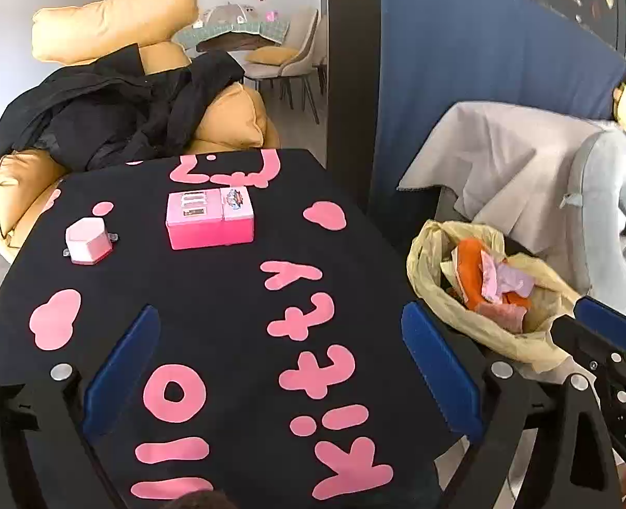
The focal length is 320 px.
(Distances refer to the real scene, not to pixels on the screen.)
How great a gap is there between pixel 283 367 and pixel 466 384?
0.227 meters

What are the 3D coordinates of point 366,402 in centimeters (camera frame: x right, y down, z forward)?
(4.9, 13.1, 25.9)

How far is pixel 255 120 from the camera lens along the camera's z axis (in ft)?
2.109

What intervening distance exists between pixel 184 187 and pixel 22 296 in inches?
12.80

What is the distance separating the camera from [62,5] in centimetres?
159.7

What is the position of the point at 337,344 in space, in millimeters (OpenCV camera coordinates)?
(25, 89, 306)

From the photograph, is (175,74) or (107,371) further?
(175,74)

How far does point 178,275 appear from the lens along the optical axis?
13.92 inches

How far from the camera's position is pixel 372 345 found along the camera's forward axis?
1.007ft

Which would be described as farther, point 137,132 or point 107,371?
point 137,132

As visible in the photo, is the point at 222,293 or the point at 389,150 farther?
the point at 389,150

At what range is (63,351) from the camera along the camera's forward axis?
0.243 m

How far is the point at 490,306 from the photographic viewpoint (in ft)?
1.018

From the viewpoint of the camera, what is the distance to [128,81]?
60.8 centimetres

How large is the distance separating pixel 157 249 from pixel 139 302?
9.3 cm

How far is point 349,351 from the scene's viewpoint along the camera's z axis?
30.0cm

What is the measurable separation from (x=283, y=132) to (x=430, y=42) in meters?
1.854

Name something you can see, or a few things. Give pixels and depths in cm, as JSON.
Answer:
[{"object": "yellow sofa", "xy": [116, 24], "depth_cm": 71.4}, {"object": "black tablecloth", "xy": [205, 294], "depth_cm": 33.6}, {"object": "black coat", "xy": [116, 117], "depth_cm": 59.3}, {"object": "small pink hexagonal case", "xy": [88, 242], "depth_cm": 32.7}, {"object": "pink box", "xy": [209, 221], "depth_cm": 37.0}]
